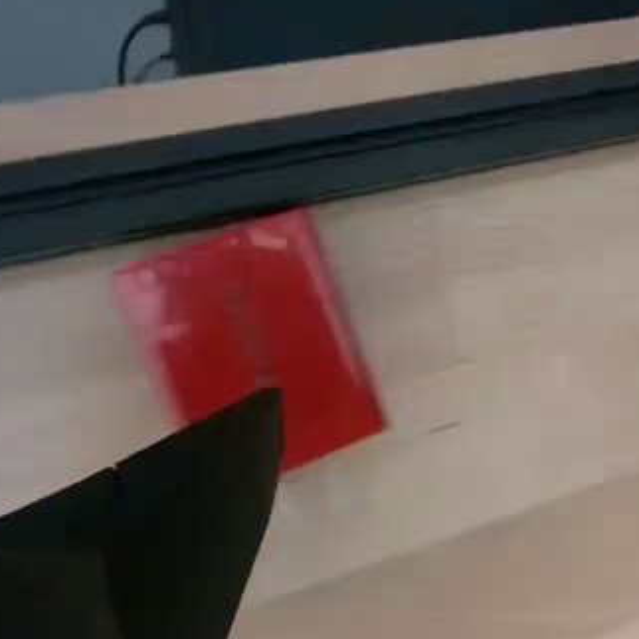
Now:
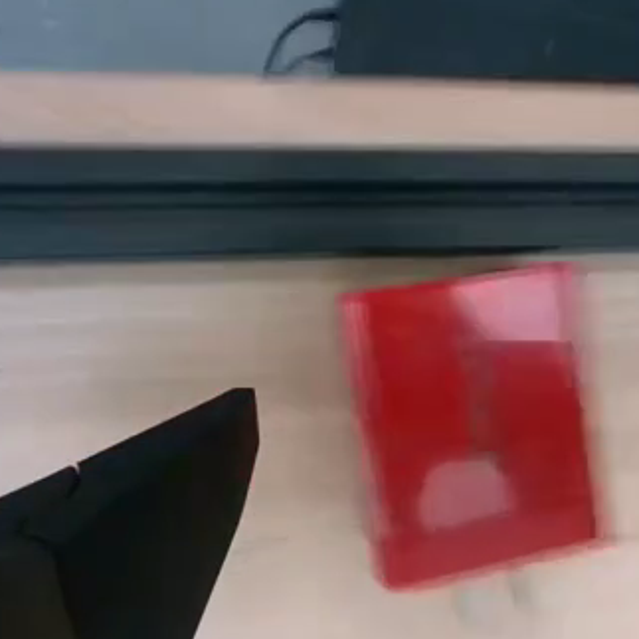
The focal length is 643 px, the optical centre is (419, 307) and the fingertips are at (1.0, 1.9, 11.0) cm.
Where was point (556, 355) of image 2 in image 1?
[306, 290]
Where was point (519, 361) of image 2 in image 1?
[277, 300]
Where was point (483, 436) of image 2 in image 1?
[261, 368]
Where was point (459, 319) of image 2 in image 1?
[221, 275]
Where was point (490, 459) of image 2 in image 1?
[271, 384]
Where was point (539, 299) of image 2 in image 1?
[284, 246]
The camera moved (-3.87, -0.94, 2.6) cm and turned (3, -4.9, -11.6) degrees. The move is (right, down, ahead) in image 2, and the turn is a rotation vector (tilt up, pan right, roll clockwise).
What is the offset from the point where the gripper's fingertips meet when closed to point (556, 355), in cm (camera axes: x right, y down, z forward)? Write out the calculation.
In image 1: (306, 290)
Lens distortion: small
Without the rotation = (306, 290) rotated by (-3, 4.9, 11.6) degrees = (364, 307)
Parallax in x = 364 - 556 = -192 px
Pixels from centre = 364 - 419 = -55 px
Depth = (focal length * move right - pixels from centre * move ahead) / parallax = (643 * (-3.87) - (-55) * 2.6) / (-192) = (-2488.41 - (-143)) / (-192) = -2345.41 / (-192) = 12.2 cm
Right of the camera = (x - centre x) * depth / focal length = (556 - 419) * 12.2 / 643 = 2.6 cm
Down from the camera = (y - centre y) * depth / focal length = (355 - 307) * 12.2 / 643 = 0.9 cm
Offset = (right, down, depth) - fingertips = (2.6, 0.9, 12.2) - (1.0, 1.9, 11.0) = (1.6, -1.0, 1.2) cm
If I closed now, would that point be between the fingertips? no
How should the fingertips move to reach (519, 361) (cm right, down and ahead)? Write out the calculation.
In image 1: (277, 300)
Lens distortion: small
Without the rotation = (277, 300) rotated by (-3, 4.9, 11.6) degrees = (334, 311)
Parallax in x = 334 - 519 = -185 px
Pixels from centre = 334 - 419 = -85 px
Depth = (focal length * move right - pixels from centre * move ahead) / parallax = (643 * (-3.87) - (-85) * 2.6) / (-185) = (-2488.41 - (-221)) / (-185) = -2267.41 / (-185) = 12.3 cm
Right of the camera = (x - centre x) * depth / focal length = (519 - 419) * 12.3 / 643 = 1.9 cm
Down from the camera = (y - centre y) * depth / focal length = (361 - 307) * 12.3 / 643 = 1.0 cm
Offset = (right, down, depth) - fingertips = (1.9, 1.0, 12.3) - (1.0, 1.9, 11.0) = (0.9, -0.9, 1.3) cm
If I closed now, would that point be between the fingertips? no
